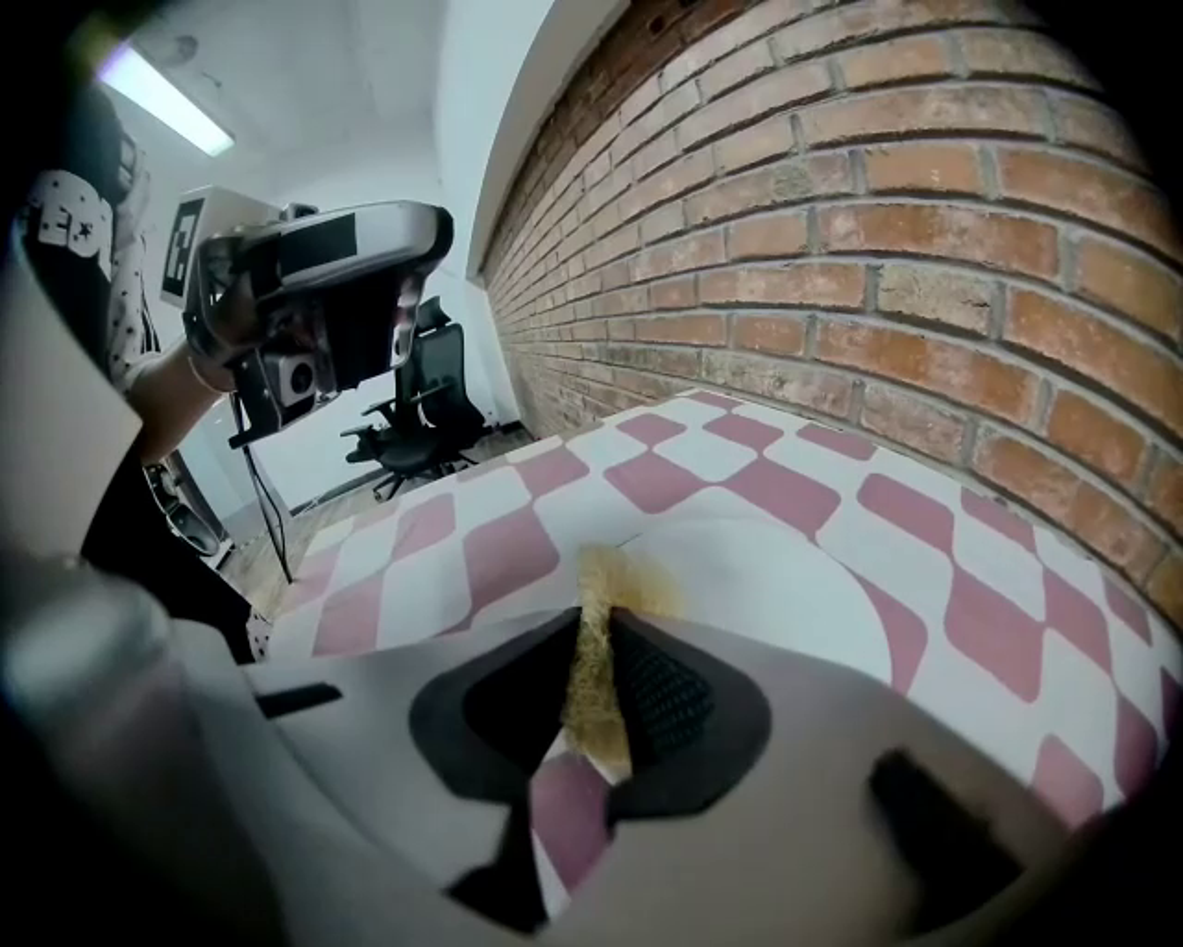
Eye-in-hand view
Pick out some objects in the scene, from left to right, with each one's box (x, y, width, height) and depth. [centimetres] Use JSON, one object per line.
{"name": "black office chair", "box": [342, 298, 142, 203], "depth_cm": 157.9}
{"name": "white round plate", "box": [623, 520, 268, 163], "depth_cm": 13.8}

